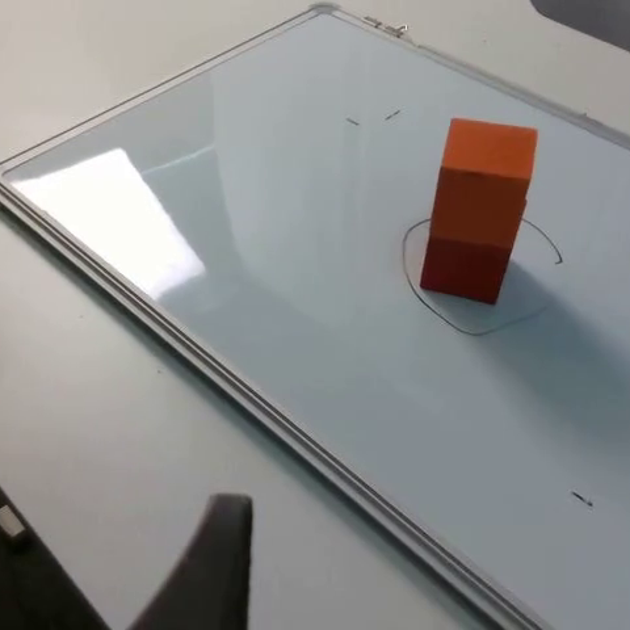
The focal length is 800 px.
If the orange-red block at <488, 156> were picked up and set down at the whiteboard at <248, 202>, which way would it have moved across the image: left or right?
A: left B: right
A
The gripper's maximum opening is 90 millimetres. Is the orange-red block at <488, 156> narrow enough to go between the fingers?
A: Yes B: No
A
